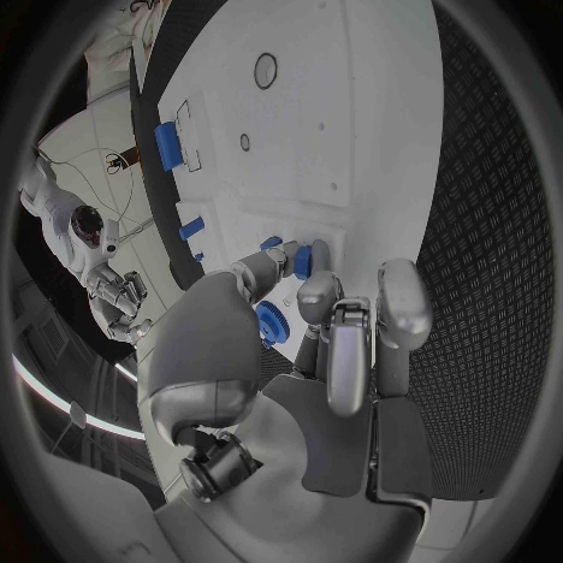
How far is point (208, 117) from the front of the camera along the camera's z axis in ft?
0.43

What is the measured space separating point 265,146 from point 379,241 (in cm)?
9.8

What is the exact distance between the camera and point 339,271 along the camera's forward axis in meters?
0.12

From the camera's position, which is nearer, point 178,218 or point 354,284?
point 354,284

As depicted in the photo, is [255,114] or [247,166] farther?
[247,166]

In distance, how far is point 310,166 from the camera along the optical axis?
93mm

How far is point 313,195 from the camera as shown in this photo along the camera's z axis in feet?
0.33

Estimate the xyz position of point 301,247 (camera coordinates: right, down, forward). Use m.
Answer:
(0.015, -0.021, 0.124)

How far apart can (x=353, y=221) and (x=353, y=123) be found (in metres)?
0.05

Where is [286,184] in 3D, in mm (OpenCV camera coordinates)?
(4, -57, 111)

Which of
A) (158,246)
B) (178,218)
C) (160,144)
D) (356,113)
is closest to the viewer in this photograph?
(356,113)

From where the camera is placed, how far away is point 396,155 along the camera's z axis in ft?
0.21

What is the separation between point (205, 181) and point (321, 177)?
17.2cm

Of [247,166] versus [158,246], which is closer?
[247,166]

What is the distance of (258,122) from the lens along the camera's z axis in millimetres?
99

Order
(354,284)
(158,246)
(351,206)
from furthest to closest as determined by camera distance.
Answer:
(158,246)
(354,284)
(351,206)

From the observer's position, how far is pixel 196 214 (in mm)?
224

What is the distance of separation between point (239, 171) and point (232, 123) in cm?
3.7

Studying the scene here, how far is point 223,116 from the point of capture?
120mm

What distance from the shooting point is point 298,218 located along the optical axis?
125 millimetres

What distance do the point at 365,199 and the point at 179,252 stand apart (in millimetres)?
596

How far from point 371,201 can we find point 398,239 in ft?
0.09

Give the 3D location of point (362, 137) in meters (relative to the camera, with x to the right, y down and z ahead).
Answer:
(0.045, -0.065, 0.070)
